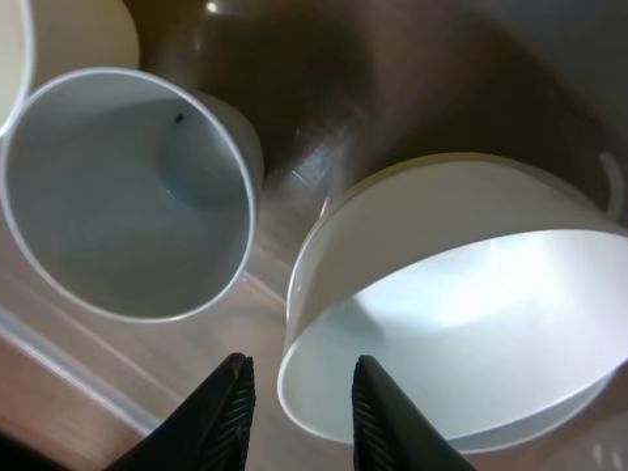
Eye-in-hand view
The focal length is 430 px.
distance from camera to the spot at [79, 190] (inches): 5.8
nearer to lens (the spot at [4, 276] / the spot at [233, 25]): spot at [233, 25]
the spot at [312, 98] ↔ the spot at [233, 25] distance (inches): 1.8
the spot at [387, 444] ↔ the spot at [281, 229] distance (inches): 6.0
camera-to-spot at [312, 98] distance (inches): 7.4
